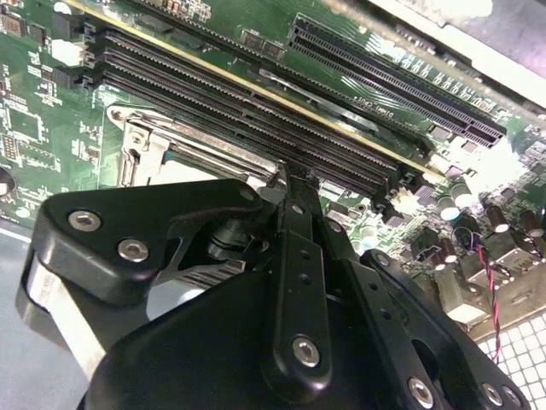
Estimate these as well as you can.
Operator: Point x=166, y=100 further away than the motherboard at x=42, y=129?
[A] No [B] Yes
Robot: A
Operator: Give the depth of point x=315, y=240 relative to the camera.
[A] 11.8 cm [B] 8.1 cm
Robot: A
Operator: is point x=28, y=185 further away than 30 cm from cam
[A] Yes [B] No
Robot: B
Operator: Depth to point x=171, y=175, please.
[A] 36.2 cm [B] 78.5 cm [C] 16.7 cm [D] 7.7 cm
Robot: C
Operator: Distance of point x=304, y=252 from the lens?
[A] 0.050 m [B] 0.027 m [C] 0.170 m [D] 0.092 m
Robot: D
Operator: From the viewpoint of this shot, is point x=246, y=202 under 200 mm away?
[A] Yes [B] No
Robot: A
